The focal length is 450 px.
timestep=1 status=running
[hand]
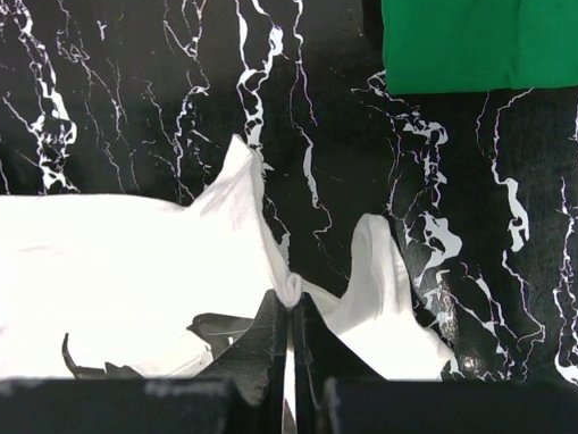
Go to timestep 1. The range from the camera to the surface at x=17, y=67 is 42.8 cm.
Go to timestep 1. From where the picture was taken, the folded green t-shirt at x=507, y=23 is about 25.8 cm away.
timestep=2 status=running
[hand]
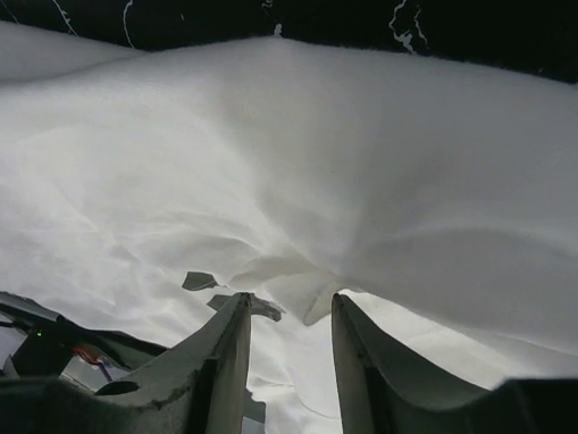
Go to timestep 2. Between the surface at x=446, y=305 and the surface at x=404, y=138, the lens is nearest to the surface at x=404, y=138.
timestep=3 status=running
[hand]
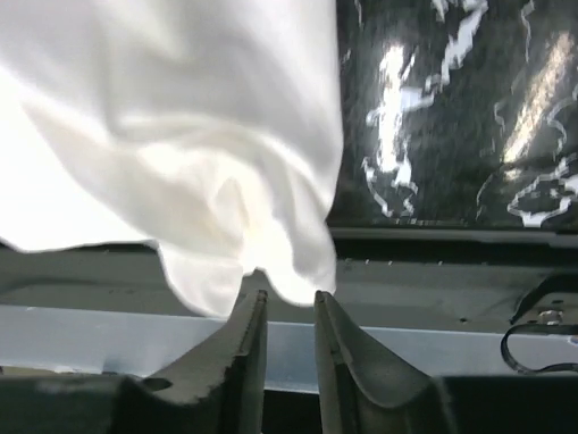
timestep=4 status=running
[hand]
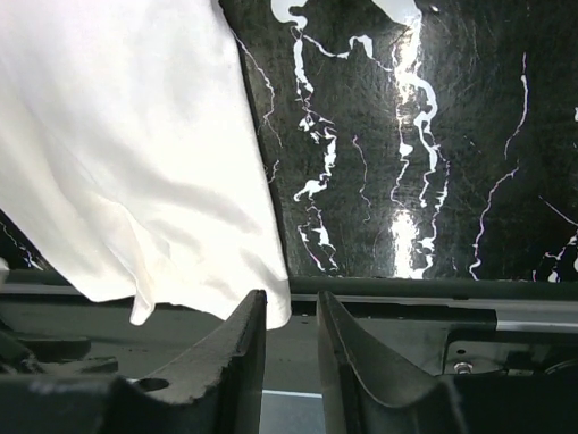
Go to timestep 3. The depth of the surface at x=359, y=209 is 20.1 cm.
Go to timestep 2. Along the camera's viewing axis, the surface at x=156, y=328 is 35.9 cm out.
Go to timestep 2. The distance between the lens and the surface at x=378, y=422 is 6.6 cm.
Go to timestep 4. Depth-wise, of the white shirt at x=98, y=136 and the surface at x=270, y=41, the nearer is the surface at x=270, y=41.
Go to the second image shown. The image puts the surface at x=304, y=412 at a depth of 34.5 cm.
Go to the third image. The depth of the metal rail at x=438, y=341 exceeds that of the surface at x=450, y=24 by 25.0 cm.
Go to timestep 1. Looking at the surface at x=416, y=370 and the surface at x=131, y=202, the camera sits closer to the surface at x=416, y=370.
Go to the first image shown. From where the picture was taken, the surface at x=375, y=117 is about 32.9 cm away.
